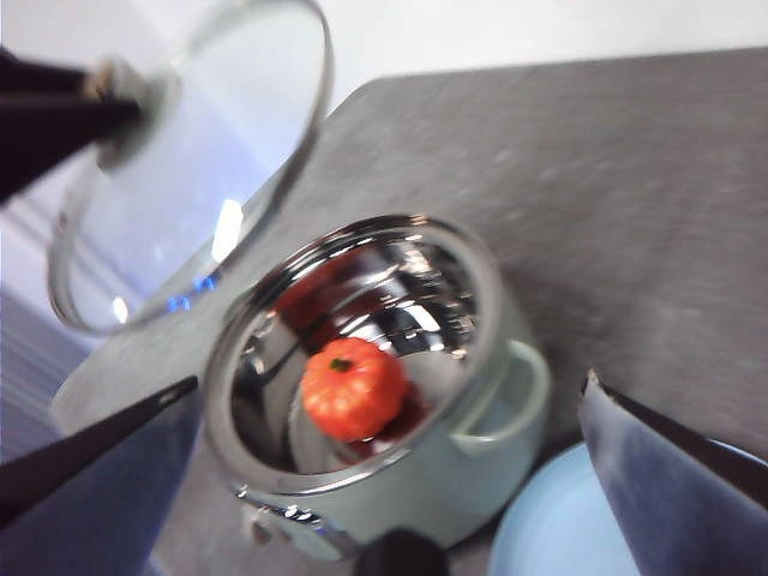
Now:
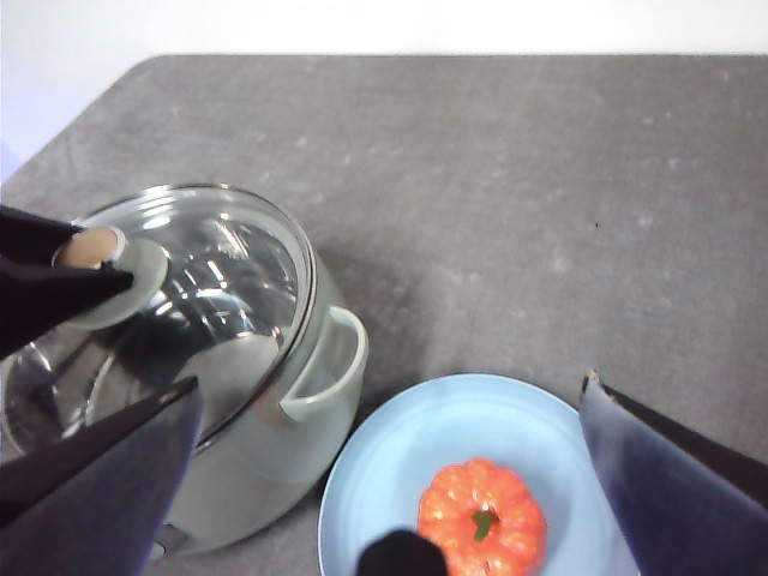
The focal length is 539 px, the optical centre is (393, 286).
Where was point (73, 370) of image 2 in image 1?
[282, 374]
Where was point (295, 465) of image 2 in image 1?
[468, 498]
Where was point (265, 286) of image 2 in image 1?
[451, 305]
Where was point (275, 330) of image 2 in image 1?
[461, 351]
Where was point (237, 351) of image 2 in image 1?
[421, 368]
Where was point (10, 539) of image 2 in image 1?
on the gripper
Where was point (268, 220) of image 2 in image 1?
[457, 244]
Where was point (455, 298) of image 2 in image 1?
[664, 335]
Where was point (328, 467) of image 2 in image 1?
[502, 504]
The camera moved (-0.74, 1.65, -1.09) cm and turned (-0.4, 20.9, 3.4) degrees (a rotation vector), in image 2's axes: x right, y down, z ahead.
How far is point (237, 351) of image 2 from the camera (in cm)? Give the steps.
Match in image 1: (421, 368)
Lens distortion: small
Corrected for the turn = (421, 368) rotated by (0.4, -20.9, -3.4) degrees = (224, 372)
Disparity in y = 372 − 351 = 21 px
Pixels from centre = 372 − 286 = 86 px
Depth = (focal length × move down − pixels from centre × move ahead) ÷ disparity = (539 × 1.65 − 86 × (-1.09)) ÷ 21 = (889.35 − (-93.74)) ÷ 21 = 983.09 ÷ 21 = 46.8 cm
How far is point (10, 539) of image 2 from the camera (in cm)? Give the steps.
Match in image 1: it moves with the camera, so can't triangulate
Depth ≈ 7.0 cm
